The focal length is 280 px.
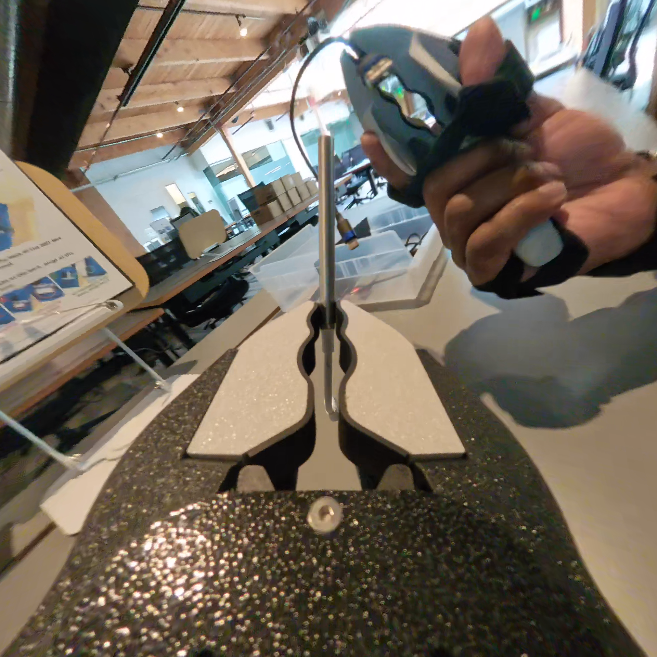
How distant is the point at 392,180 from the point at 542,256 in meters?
0.098

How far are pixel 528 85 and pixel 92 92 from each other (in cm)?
402.7

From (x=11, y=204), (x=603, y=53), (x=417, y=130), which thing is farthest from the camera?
(x=603, y=53)

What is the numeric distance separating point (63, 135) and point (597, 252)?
16.808ft

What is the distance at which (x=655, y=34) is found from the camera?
261.6cm

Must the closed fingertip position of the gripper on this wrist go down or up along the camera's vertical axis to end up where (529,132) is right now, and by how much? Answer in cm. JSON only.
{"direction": "up", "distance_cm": 9.8}

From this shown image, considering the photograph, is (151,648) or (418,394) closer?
(151,648)

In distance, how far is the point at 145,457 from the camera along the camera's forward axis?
0.062m

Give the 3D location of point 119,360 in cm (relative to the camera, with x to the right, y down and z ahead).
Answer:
(-110.4, 17.1, 145.4)

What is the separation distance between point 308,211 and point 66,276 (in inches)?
94.34

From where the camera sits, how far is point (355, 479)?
206 millimetres

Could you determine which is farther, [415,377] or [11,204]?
[11,204]

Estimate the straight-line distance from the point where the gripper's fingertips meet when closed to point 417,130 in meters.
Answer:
0.134

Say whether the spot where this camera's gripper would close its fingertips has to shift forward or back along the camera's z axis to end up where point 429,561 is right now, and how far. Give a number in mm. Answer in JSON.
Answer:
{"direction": "back", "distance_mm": 99}

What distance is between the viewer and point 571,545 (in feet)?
0.159

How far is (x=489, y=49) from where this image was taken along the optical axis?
135 millimetres

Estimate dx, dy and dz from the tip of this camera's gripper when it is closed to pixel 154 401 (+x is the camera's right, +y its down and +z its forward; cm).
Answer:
(-28.6, 13.1, 31.2)

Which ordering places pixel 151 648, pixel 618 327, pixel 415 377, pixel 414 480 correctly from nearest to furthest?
pixel 151 648 < pixel 414 480 < pixel 415 377 < pixel 618 327

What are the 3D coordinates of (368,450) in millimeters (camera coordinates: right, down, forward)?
(10, 30, 68)

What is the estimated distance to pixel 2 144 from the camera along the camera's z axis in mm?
3166

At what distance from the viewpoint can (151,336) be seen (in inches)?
60.22

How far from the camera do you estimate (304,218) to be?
2.471m

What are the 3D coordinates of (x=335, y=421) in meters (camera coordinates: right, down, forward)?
(0.006, 0.088, 0.260)

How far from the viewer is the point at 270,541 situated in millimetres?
46

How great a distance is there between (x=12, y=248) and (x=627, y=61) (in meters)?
4.723

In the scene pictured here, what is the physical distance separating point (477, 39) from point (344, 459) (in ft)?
0.889
